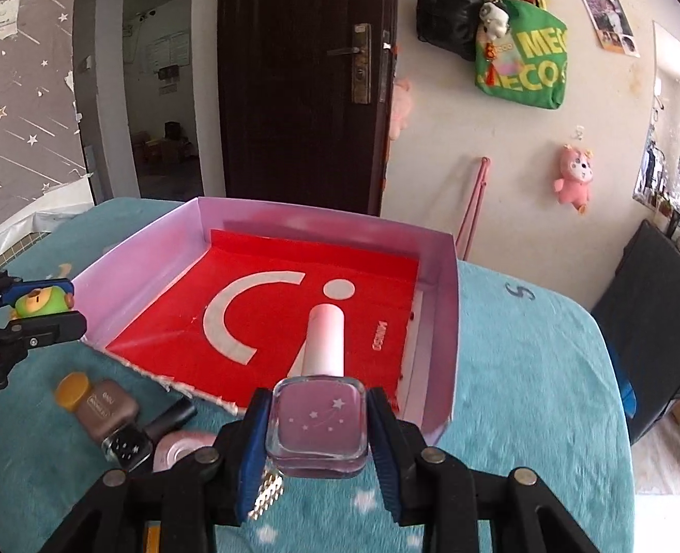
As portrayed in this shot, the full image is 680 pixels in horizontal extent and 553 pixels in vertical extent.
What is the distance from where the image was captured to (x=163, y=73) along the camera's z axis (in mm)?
3235

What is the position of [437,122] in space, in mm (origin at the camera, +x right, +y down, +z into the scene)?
(368, -580, 1049)

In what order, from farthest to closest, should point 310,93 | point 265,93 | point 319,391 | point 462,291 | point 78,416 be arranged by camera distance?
point 265,93, point 310,93, point 462,291, point 78,416, point 319,391

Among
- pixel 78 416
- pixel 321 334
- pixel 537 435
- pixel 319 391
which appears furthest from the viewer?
pixel 537 435

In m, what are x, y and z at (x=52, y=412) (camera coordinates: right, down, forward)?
(-0.246, 0.107, 0.168)

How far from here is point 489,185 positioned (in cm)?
109.7

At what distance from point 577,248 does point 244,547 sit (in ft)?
4.702

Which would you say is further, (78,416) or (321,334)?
(78,416)

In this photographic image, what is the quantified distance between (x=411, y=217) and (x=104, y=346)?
122.4 cm

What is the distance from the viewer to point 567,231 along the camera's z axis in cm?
104.4

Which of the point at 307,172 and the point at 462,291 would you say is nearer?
the point at 462,291

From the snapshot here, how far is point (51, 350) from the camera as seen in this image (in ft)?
0.727

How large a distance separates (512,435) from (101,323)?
378 millimetres

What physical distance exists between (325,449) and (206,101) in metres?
1.619

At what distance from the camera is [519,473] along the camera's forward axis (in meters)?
0.059

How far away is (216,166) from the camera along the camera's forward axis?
144.3cm

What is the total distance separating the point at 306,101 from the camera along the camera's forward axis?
0.933 metres

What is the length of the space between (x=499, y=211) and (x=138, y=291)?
1.222m

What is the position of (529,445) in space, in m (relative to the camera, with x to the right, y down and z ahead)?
(0.148, 0.122, 0.184)

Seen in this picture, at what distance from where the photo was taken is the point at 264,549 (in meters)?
0.124

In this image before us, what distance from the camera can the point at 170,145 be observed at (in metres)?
3.551

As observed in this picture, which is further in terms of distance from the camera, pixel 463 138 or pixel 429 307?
pixel 463 138

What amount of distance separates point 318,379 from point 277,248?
266mm
